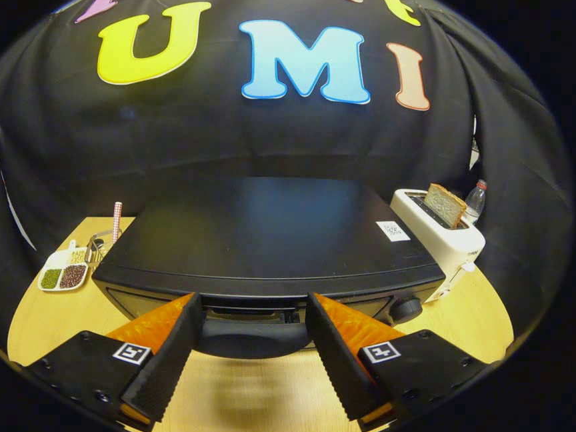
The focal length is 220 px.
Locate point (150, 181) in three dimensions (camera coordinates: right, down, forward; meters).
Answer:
(-0.364, -0.105, 0.482)

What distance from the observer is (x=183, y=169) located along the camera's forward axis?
0.494 meters

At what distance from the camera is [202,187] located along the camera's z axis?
27.6 centimetres

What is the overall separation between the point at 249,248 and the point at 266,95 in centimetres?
46.2

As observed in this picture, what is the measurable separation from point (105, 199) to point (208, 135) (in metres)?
0.384

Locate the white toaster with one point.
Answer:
(442, 240)

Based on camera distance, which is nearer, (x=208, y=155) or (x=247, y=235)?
(x=247, y=235)

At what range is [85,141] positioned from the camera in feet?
1.137

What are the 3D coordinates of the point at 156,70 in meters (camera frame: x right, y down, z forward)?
(-0.301, -0.409, 0.321)

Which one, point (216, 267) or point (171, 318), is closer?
point (171, 318)

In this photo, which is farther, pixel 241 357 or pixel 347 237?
pixel 347 237

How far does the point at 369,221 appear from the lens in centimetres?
23.5

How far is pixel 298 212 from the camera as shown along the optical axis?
23.7cm

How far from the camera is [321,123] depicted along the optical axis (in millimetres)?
523

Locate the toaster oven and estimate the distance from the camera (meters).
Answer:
[265,247], 0.180 meters

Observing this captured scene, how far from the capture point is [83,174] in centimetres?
39.3

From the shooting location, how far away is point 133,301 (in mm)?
131

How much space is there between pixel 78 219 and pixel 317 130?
827mm

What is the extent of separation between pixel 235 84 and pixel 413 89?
582 millimetres
